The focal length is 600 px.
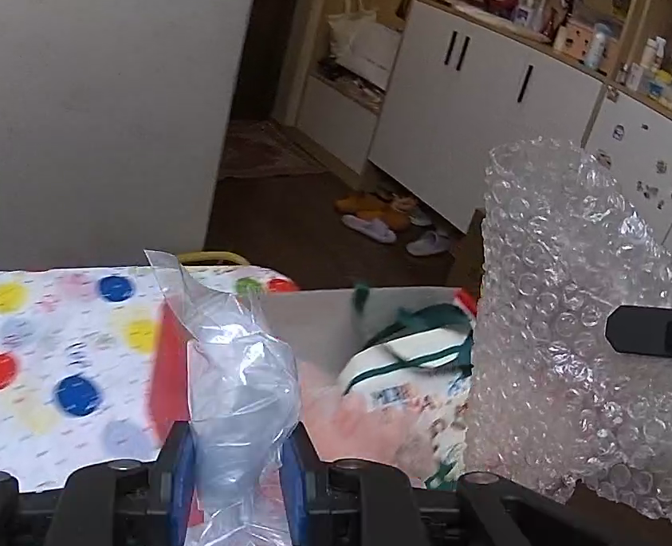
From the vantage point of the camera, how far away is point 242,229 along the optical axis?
2264 millimetres

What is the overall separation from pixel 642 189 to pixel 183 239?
1401mm

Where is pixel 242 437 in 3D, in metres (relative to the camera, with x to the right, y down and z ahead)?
(-0.020, 0.037, 0.130)

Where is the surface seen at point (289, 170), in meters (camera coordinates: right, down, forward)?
(-0.217, -0.492, 2.856)

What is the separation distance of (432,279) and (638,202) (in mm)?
886

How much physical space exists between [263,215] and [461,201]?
79.8 cm

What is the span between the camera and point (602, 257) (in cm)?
20.1

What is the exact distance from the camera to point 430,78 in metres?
2.376

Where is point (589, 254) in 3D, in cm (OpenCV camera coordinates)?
(9.3, -0.7, 20.3)

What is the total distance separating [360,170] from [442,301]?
2.338 m

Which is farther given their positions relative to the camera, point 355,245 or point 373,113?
point 373,113

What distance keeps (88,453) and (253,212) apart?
205.1 cm

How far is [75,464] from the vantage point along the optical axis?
1.267ft

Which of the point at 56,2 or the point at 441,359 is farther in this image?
the point at 56,2

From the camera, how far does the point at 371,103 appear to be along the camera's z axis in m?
2.734

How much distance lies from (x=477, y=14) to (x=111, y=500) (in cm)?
240.1

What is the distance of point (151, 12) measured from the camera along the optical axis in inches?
43.20

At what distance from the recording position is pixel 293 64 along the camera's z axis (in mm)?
3074

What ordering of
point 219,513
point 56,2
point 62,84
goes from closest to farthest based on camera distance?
1. point 219,513
2. point 56,2
3. point 62,84

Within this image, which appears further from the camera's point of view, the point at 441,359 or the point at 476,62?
the point at 476,62

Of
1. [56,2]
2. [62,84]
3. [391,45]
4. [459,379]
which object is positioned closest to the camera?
[459,379]

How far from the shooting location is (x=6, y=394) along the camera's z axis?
41.2 centimetres

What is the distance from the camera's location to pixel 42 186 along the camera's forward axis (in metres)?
1.170
